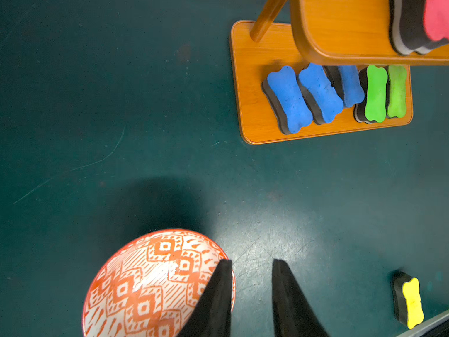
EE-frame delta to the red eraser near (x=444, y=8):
Right by 0.106 m / up by 0.109 m / forward by 0.070 m.
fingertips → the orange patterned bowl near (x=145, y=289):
0.160 m.
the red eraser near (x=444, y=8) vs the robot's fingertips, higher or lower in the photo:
Higher.
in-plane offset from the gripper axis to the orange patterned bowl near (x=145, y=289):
Left by 0.106 m / down by 0.106 m.
